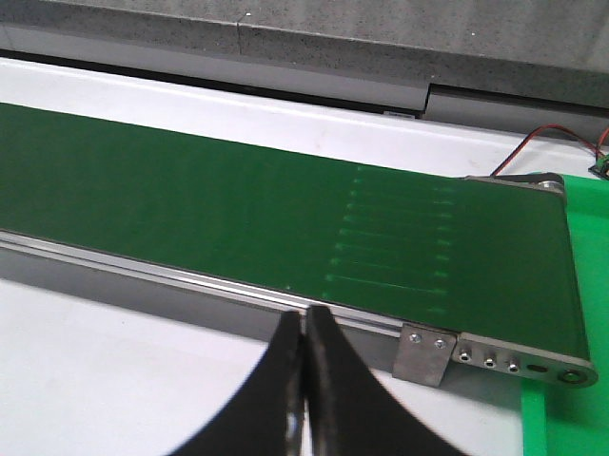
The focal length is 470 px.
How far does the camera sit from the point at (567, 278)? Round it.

around 32 centimetres

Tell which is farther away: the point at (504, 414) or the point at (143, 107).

the point at (143, 107)

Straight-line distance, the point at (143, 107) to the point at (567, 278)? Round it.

around 50 centimetres

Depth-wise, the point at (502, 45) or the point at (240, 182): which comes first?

the point at (240, 182)

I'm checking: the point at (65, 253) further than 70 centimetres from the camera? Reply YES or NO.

NO

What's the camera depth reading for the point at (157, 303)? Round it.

around 37 centimetres

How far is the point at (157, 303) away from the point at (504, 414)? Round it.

around 27 centimetres

